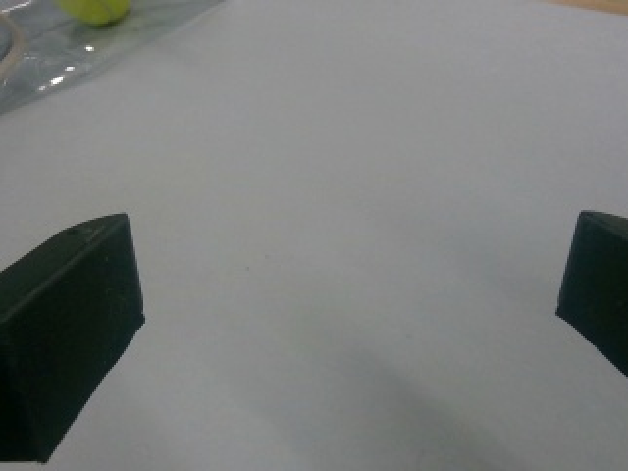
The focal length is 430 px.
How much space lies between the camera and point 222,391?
0.516 feet

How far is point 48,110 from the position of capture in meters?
0.306

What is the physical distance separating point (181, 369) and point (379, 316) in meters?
0.080

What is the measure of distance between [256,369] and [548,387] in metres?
0.103

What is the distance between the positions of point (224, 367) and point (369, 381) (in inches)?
2.17

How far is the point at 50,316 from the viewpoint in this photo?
0.064 metres

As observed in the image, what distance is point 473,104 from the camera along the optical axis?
25.2 centimetres

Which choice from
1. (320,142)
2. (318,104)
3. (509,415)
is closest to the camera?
(509,415)

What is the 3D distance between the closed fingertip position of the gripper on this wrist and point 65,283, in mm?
67

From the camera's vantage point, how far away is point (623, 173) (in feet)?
0.662

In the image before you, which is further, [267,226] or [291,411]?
[267,226]

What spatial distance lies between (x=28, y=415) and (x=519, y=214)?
0.631 feet

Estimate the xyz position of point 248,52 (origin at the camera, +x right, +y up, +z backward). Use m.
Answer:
(-0.050, 0.142, -0.329)

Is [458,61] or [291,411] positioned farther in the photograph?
[458,61]

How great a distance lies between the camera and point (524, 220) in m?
0.191

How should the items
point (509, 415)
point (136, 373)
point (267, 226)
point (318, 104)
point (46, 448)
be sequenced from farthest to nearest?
point (318, 104), point (267, 226), point (136, 373), point (509, 415), point (46, 448)

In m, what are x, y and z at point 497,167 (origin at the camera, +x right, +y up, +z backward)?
(0.094, 0.035, -0.216)

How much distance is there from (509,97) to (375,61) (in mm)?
95

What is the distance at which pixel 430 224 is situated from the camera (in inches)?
7.73

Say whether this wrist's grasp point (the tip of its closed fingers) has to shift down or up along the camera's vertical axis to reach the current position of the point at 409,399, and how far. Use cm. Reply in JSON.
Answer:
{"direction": "down", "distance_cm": 5.0}

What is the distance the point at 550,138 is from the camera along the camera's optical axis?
0.225 metres

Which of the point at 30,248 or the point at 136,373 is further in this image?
the point at 30,248

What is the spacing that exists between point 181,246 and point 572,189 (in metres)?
0.188

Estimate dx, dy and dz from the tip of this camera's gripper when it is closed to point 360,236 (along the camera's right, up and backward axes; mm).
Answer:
(11, 6, -85)

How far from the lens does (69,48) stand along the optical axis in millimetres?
370

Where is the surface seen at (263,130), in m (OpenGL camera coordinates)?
(-0.030, 0.064, -0.260)

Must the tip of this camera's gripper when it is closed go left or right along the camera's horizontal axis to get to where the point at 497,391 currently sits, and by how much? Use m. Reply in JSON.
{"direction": "right", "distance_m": 0.053}
